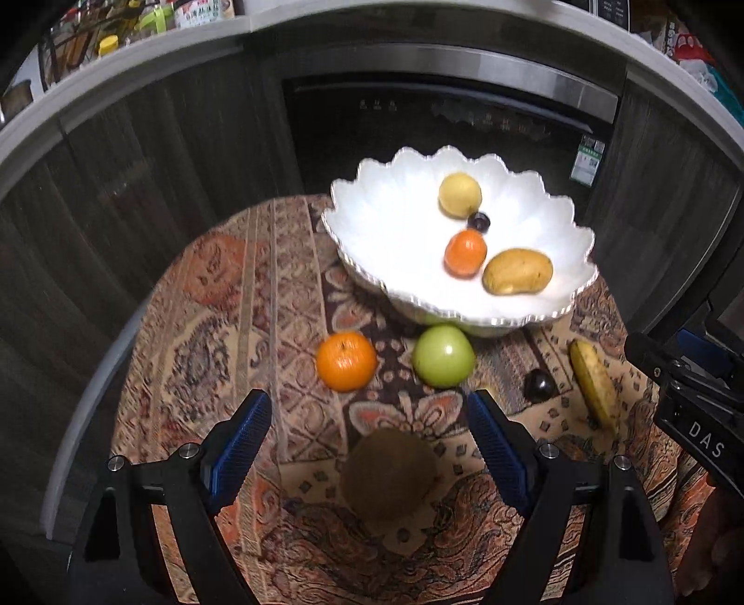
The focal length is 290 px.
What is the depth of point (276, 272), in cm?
31.4
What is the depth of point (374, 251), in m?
0.288
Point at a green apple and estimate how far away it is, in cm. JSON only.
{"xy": [443, 356], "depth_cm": 19.9}
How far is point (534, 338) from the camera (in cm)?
24.1
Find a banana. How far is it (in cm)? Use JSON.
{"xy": [594, 384], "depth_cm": 18.4}
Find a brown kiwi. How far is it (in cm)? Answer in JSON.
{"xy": [389, 473], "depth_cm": 14.9}
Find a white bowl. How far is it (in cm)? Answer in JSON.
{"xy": [372, 233], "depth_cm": 30.1}
